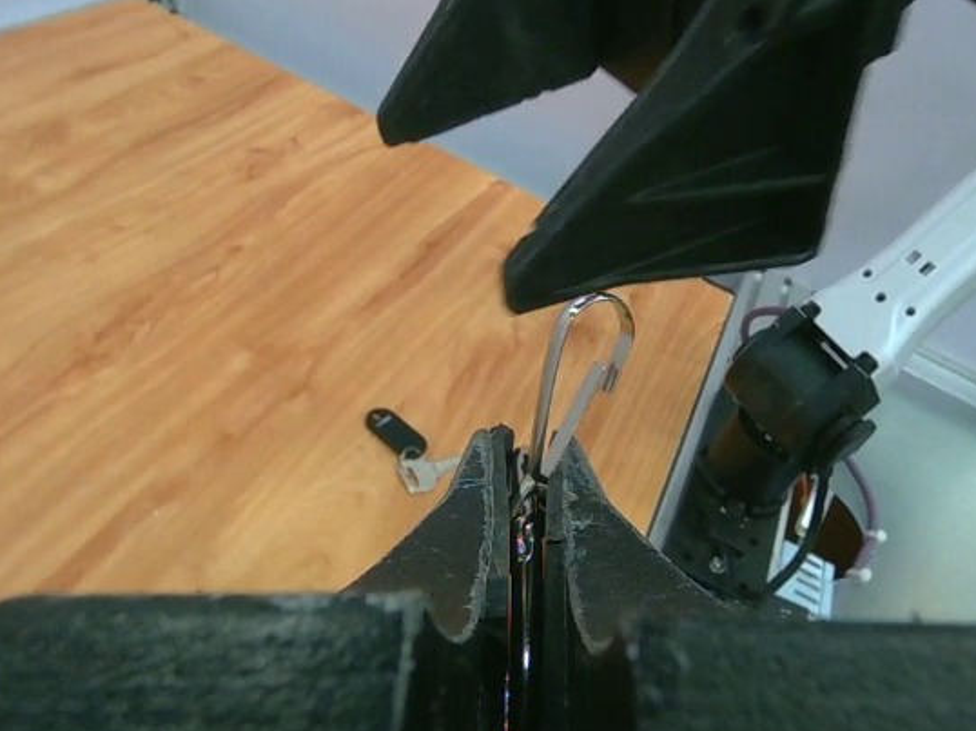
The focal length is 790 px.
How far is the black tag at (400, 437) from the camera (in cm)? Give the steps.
Actual size ≈ 4.7 cm
Edge pixels: (371, 412), (422, 456)
Size in the image = √((422 - 371)² + (456 - 412)²) = 67 px
Depth = focal length · actual size / size in the image = 790 · 4.7 / 67 = 55.4 cm
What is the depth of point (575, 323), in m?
0.66
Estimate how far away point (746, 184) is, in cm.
18.7
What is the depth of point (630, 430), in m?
0.59
